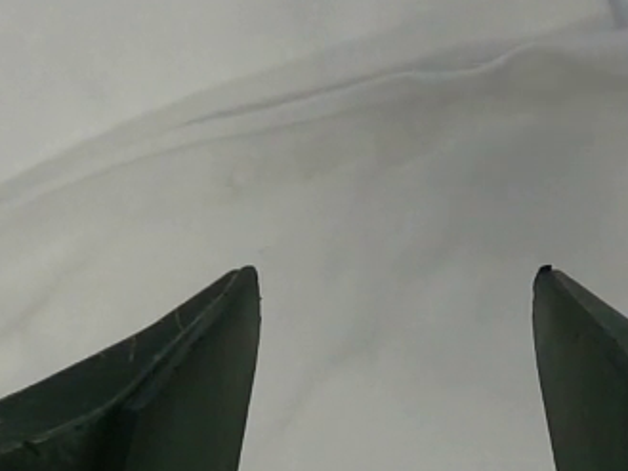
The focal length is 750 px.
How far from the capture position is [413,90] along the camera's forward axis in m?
0.198

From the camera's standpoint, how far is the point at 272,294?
23.3 cm

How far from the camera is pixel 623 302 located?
0.661 ft

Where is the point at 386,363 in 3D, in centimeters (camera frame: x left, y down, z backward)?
(-2.2, 3.9, -23.0)

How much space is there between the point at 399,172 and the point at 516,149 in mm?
33

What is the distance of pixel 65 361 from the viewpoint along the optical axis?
0.265m

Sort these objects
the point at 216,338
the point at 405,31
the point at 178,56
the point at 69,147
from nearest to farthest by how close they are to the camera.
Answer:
the point at 216,338 → the point at 405,31 → the point at 178,56 → the point at 69,147

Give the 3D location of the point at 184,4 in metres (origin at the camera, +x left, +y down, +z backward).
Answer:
(0.035, -0.063, -0.208)

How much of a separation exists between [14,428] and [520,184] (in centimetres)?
15.1

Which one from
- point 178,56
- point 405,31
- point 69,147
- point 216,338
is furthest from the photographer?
point 69,147

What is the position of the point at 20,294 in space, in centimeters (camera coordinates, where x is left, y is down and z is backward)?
(9.6, 1.9, -26.0)

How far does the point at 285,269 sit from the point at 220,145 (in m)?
0.041

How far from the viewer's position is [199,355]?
10.8 cm

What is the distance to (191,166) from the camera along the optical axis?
0.737 ft

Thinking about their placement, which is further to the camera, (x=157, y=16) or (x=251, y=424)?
(x=251, y=424)

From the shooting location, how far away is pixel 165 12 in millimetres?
210

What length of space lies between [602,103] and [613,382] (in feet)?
0.372

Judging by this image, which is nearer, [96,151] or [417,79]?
[417,79]

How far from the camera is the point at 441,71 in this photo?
193mm

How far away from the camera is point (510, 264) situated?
20.7cm

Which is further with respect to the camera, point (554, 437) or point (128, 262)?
point (128, 262)

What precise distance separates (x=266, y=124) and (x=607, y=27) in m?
0.095

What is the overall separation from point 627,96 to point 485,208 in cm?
4.8
